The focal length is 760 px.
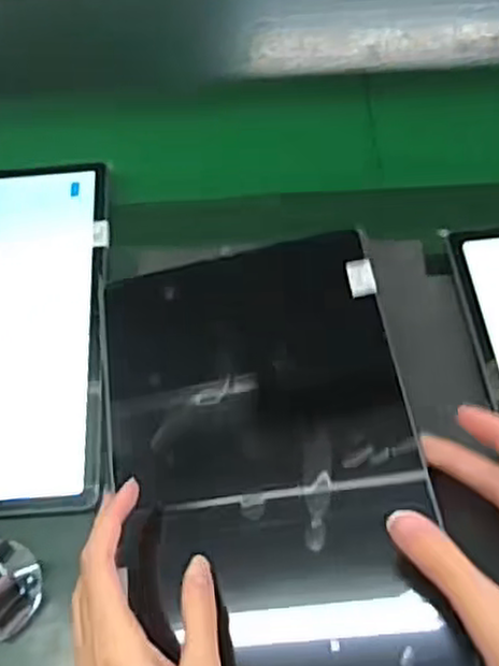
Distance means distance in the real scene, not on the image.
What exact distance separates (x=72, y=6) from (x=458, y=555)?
968 mm

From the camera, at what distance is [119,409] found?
0.443 metres

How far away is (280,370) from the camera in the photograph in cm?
44.2

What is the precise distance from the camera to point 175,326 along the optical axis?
0.463 metres

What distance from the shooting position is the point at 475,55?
24.67 inches

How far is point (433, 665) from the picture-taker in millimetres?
358

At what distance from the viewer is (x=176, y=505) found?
1.341 ft

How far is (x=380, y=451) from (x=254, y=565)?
8.7cm

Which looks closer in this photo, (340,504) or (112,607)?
(112,607)

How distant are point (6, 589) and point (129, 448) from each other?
0.095 metres

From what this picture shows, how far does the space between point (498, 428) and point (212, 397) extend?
0.518ft

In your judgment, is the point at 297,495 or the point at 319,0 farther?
the point at 319,0

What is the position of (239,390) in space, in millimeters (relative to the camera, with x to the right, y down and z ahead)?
(-6, 32, 440)

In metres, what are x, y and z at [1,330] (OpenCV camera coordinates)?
(-0.172, -0.003, 0.525)

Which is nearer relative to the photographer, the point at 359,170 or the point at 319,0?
the point at 359,170

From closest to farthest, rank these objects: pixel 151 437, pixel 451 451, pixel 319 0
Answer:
pixel 451 451
pixel 151 437
pixel 319 0

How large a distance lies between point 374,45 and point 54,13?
0.617 meters

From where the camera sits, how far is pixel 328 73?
65.3 cm

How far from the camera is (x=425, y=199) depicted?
2.001 feet

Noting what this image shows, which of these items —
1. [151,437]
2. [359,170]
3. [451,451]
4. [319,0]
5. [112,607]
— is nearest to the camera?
[112,607]

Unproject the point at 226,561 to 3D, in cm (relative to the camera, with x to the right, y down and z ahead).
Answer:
(-1.2, 11.5, 39.1)

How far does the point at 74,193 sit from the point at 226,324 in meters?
0.173

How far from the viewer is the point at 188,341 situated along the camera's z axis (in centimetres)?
45.9
